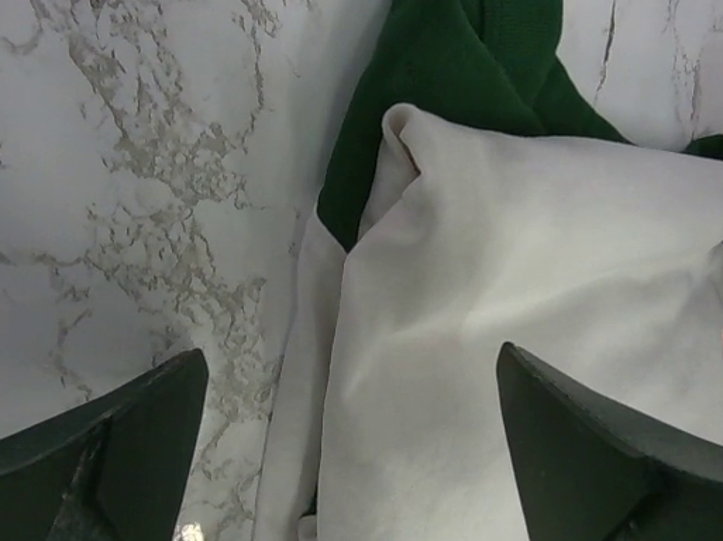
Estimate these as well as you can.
Between the point at (198, 486) and the point at (720, 204), the object deeper in the scene is the point at (720, 204).
The camera is separated from the point at (250, 499) by 17.6 centimeters.
The photo places the point at (661, 126) at a depth of 25.4 centimeters.
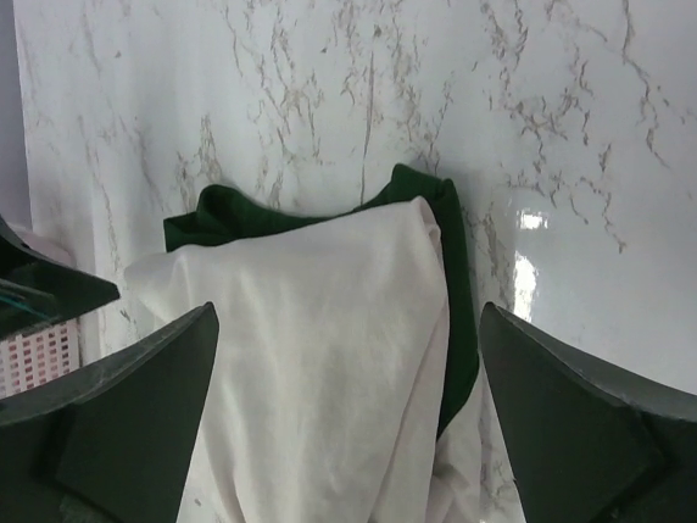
Between the point at (343, 461) and the point at (194, 51), the object deeper in the scene is the point at (194, 51).
The camera is separated from the point at (194, 400) by 12.8 centimeters.
The photo places the point at (11, 248) at a depth of 34.6 centimeters.
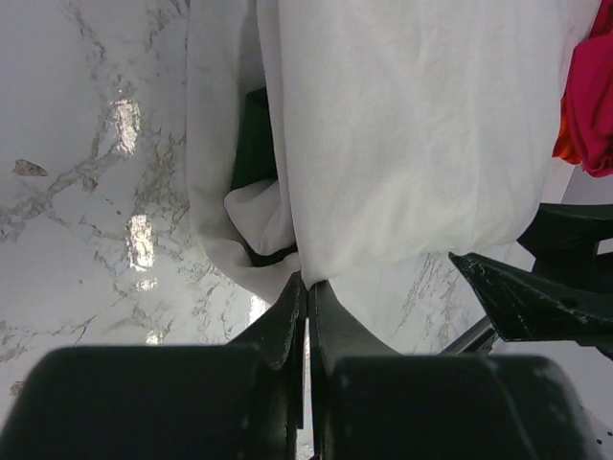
Between the point at (92, 58) and the point at (258, 125), the object deeper in the scene is the point at (258, 125).
The camera is separated from the point at (308, 304) by 11.1 centimeters.
The photo places the point at (292, 118) at a depth of 13.0 centimeters.
